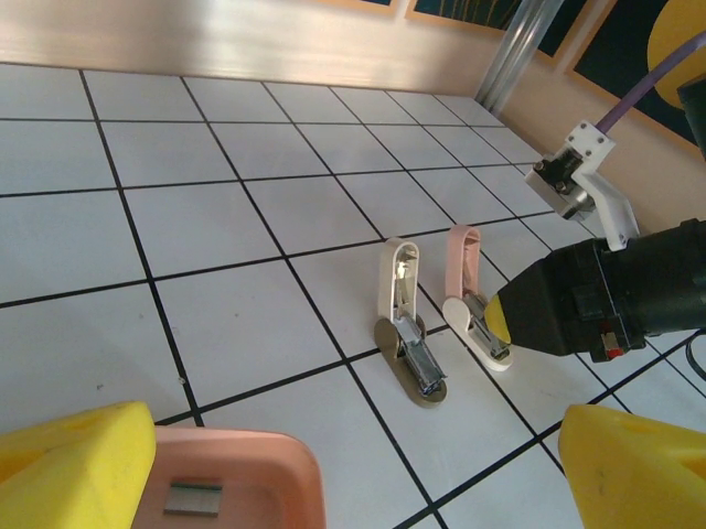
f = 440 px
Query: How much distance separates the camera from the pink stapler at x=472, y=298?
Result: Roughly 33.8 cm
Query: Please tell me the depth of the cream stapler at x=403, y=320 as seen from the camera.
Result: Roughly 29.8 cm
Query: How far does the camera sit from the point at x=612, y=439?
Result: Roughly 7.6 cm
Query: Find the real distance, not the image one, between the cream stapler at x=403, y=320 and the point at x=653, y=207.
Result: Roughly 52.2 cm
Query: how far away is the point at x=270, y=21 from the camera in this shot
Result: Roughly 51.1 cm
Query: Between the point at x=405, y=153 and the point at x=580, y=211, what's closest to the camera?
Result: The point at x=580, y=211
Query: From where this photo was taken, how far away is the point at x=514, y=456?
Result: Roughly 28.0 cm
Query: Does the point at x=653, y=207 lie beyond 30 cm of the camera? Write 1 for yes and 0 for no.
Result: 1
